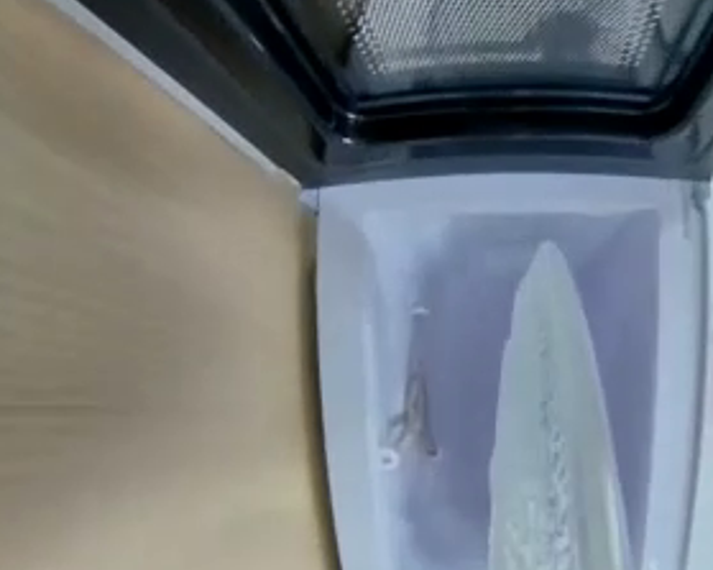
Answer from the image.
| depth reading for the spot at pixel <361, 489> | 9.1 inches |
| depth at the spot at pixel <364, 126> | 7.5 inches |
| the spot at pixel <665, 205>/the spot at pixel <606, 231> closer to camera | The spot at pixel <665, 205> |
| camera depth of the spot at pixel <509, 126> | 6.6 inches |
| range to the spot at pixel <422, 106> | 7.1 inches |
| the spot at pixel <456, 205> depth | 9.5 inches |
